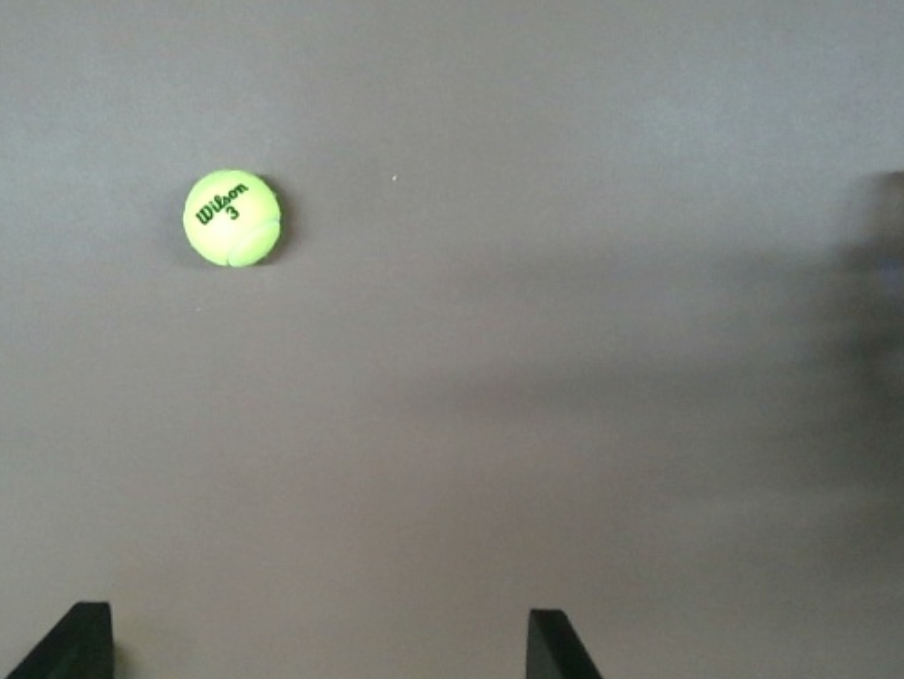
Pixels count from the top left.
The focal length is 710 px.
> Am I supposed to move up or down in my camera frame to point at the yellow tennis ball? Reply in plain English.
Go up to aim at the yellow tennis ball.
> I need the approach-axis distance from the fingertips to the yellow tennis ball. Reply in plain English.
I'd say 33.7 cm.
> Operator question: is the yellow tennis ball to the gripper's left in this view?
yep
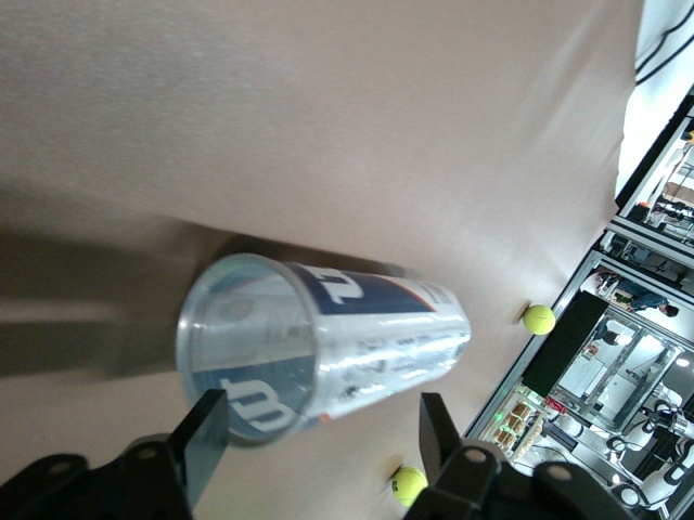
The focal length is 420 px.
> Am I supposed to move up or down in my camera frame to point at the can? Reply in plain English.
Go up to aim at the can.
